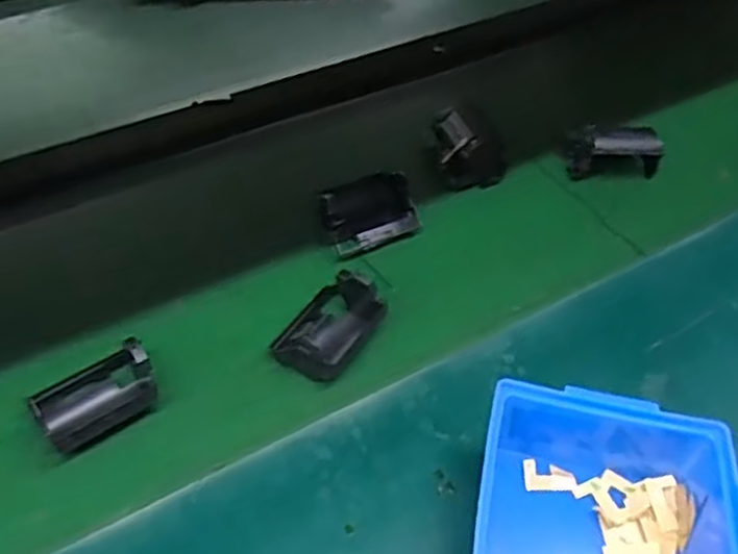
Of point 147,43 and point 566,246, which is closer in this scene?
point 566,246

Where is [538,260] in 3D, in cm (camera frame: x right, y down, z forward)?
(12.8, -1.2, 56.1)

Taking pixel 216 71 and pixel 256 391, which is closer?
pixel 256 391

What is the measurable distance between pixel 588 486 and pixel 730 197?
1.101 ft

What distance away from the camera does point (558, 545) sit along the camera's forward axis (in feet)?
1.297

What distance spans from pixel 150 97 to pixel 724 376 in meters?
0.546

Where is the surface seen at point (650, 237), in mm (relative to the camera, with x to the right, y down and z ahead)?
(224, -31, 589)

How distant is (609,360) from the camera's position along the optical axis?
48.7cm

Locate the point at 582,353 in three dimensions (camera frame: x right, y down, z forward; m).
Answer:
(0.141, 0.051, 0.488)

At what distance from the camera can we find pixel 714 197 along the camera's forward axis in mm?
620

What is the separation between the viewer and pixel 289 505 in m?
0.405

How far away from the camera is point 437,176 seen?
614 millimetres

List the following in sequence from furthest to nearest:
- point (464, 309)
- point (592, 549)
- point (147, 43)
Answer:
point (147, 43) > point (464, 309) > point (592, 549)

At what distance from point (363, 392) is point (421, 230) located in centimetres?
16.2

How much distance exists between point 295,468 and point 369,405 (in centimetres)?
6.1

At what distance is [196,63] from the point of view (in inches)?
29.48

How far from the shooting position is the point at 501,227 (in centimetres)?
58.5

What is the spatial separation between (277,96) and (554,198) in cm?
26.9

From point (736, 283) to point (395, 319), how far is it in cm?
25.1

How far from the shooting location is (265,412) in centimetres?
45.8

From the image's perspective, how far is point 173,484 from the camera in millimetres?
427

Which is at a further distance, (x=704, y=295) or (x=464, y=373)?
(x=704, y=295)

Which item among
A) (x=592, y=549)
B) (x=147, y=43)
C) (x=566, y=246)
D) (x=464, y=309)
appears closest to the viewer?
(x=592, y=549)
